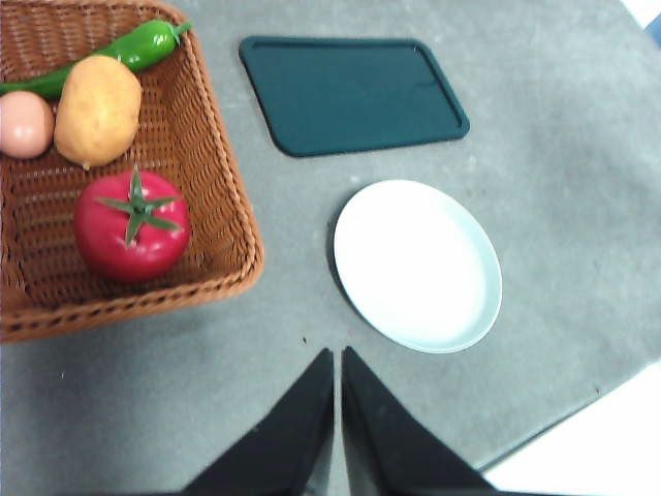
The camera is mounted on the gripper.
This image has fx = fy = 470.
[request] If the gripper pulled the tomato located at <130, 223> sideways toward itself, which way would the tomato located at <130, 223> slide, right or left, from the camera's view?
A: right
B: left
[reply] A
[request] With y measured upward from the image's bottom edge, which of the tomato located at <130, 223> or the potato comes first when sorting by y ascending?
A: the potato
B: the tomato
[reply] B
